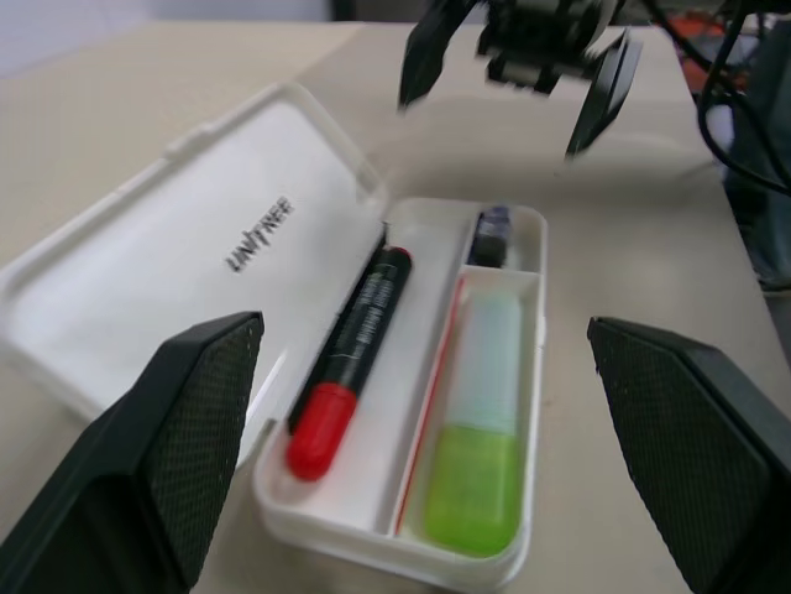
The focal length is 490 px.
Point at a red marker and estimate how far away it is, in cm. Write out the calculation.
Position in the image: (334, 396)
Edges: (330, 355), (369, 371)
Apparent size = sqrt((369 - 330)**2 + (371 - 355)**2) = 42 px
Physical size ~ 1.6 cm
Distance = focal length * physical size / apparent size = 490 * 1.6 / 42 = 18.7 cm
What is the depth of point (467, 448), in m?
0.16
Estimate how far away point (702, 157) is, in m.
0.33
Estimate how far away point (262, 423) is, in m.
0.17
